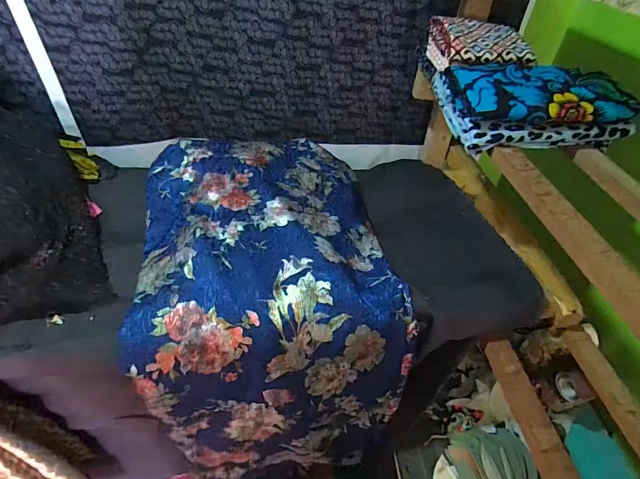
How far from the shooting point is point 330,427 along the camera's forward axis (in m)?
0.630

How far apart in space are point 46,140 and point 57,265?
27.9 cm

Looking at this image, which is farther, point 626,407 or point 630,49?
point 630,49

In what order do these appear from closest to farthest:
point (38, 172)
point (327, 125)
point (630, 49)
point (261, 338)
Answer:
point (261, 338), point (38, 172), point (630, 49), point (327, 125)

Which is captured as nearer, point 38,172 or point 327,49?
point 38,172

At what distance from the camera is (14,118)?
703mm

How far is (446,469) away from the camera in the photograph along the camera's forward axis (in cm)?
63.4

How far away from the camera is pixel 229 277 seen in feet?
1.779

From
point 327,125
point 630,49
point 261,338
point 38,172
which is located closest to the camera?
point 261,338

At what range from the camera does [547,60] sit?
916 mm

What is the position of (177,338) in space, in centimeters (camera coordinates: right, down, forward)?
(-18.8, 13.2, 49.6)

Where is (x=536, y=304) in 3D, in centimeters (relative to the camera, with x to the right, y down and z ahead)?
(35.9, 10.7, 58.7)

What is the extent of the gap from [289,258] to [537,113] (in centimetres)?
43.5

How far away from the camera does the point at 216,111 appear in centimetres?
94.0

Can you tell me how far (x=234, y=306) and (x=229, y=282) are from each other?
41 mm

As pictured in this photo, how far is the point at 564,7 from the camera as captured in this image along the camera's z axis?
0.813 meters

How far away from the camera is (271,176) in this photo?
0.713 meters

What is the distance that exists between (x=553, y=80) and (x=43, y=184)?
2.774 ft

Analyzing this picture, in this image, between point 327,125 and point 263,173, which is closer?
point 263,173

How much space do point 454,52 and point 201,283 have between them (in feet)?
1.923

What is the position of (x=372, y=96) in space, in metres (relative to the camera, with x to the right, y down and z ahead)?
(0.135, -0.366, 0.944)

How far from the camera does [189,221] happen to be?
615mm

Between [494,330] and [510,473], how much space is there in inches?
10.13
